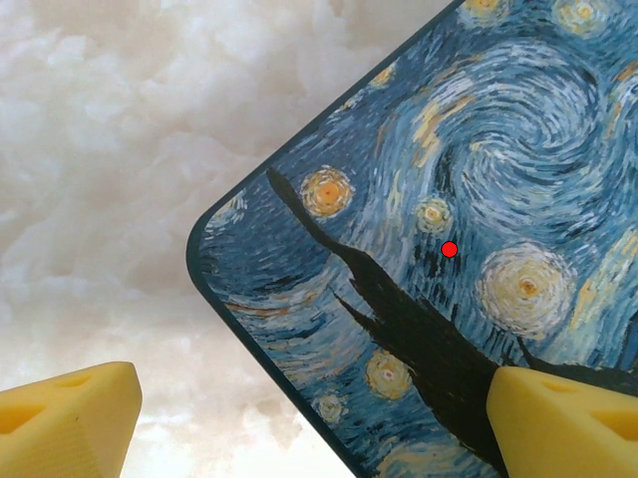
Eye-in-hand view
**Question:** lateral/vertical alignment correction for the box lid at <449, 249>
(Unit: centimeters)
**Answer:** 4.4 to the right; 1.3 up

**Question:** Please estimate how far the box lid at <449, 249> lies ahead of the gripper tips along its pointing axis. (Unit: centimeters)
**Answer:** 4.5

